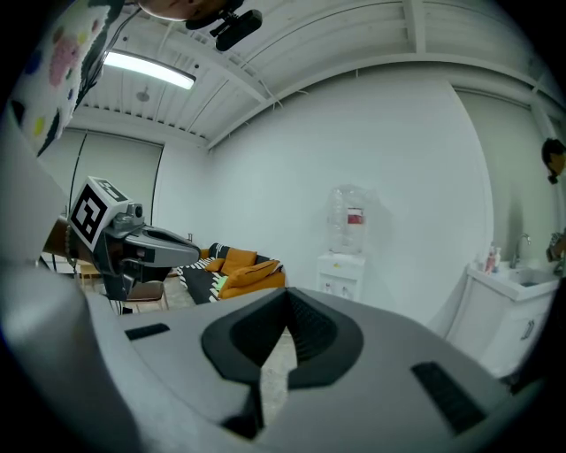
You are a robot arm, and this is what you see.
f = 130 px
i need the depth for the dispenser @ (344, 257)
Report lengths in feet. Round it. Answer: About 3 feet.
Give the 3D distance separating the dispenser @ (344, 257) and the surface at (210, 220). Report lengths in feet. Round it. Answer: About 8 feet.
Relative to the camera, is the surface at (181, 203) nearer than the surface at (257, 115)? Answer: No.
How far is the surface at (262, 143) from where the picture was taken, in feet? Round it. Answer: About 6 feet.
